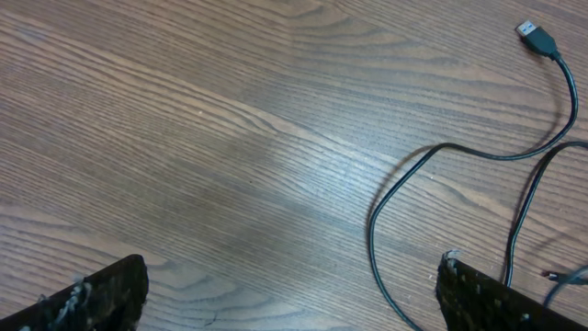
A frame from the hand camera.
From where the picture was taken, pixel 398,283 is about 28.3 cm away.
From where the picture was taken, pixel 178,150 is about 28.0 cm away.
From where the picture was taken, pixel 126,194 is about 27.5 cm away.
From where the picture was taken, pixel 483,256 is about 28.9 cm away.
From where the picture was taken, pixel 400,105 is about 29.4 cm away.
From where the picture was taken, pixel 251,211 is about 28.0 cm away.
